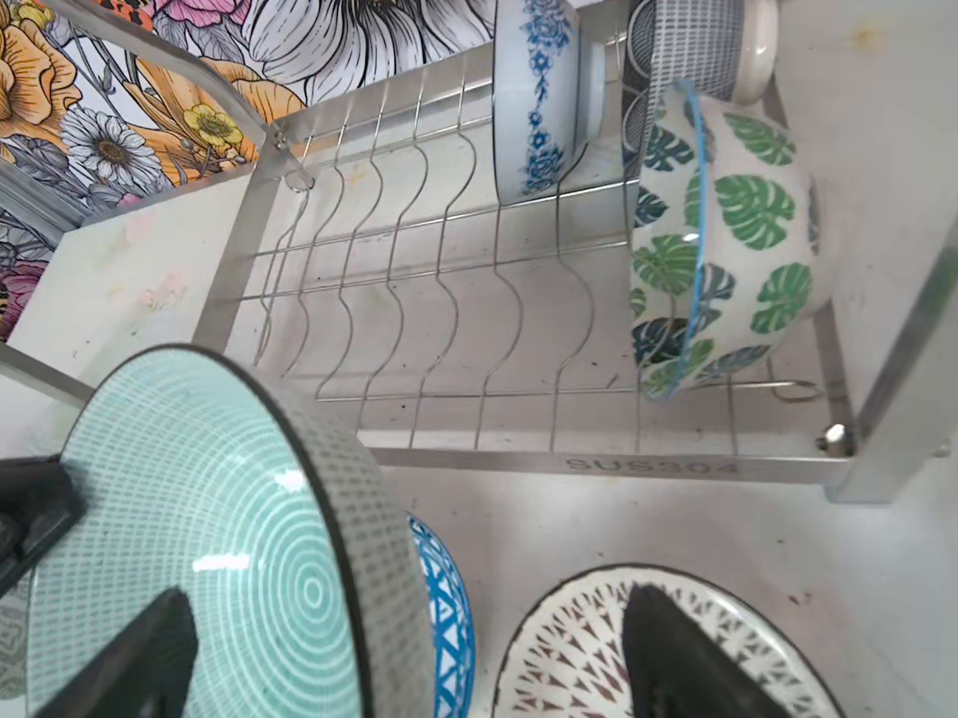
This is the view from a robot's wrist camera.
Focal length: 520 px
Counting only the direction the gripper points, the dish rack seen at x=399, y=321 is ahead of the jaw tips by 23.3 centimetres.
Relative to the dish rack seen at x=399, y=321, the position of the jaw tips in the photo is lower.
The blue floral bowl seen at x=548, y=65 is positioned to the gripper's right.
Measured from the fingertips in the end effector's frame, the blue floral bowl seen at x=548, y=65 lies 7.4 centimetres to the right, 7.8 centimetres up and 22.4 centimetres forward.
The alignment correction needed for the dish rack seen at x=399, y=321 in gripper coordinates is 0.2 centimetres to the left and 6.1 centimetres down.
